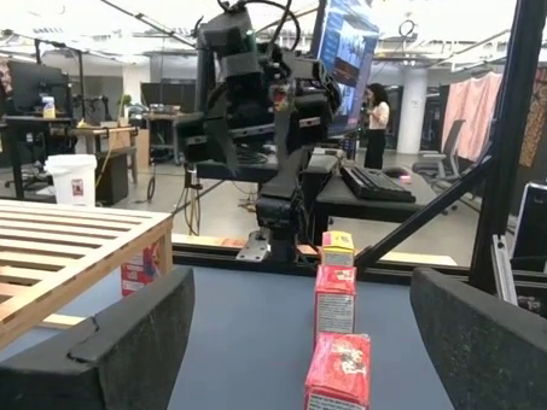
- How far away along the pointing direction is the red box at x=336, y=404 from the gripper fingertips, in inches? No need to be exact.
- ~4in.
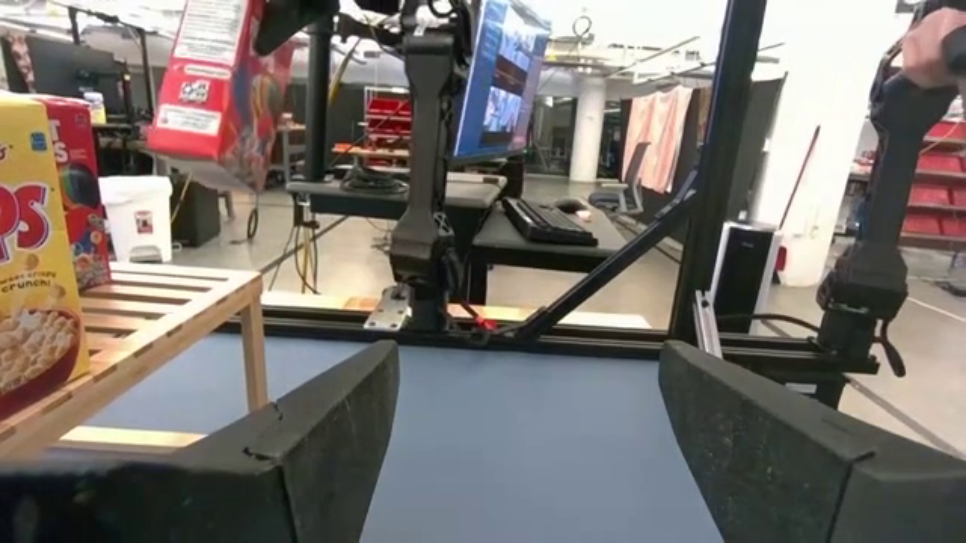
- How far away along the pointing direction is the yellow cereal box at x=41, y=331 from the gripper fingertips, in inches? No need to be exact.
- ~3in.
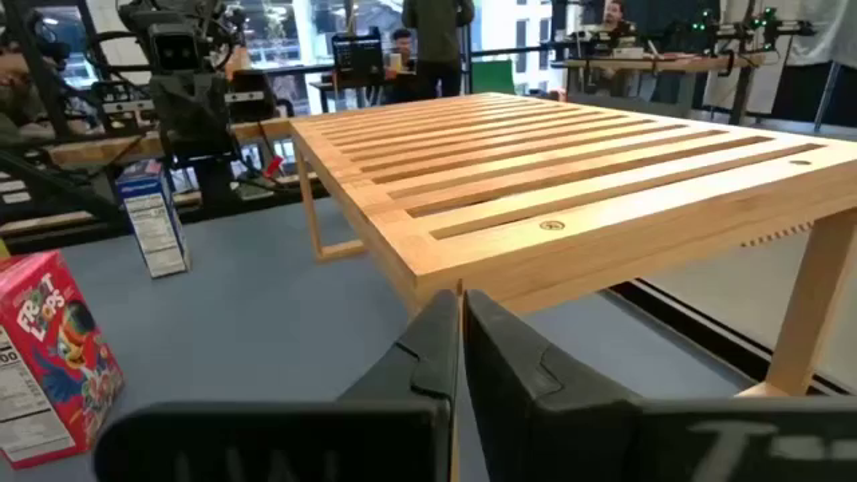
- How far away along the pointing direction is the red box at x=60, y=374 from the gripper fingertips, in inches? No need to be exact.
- ~5in.
